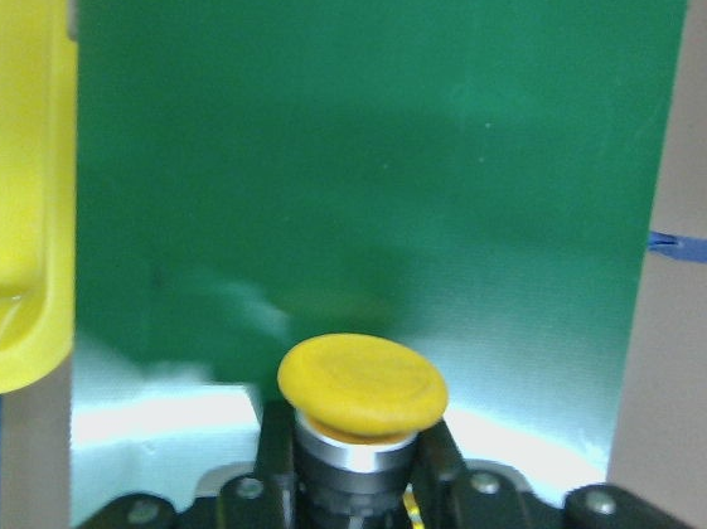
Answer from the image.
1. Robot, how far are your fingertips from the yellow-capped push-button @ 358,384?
I estimate 1.4 inches.
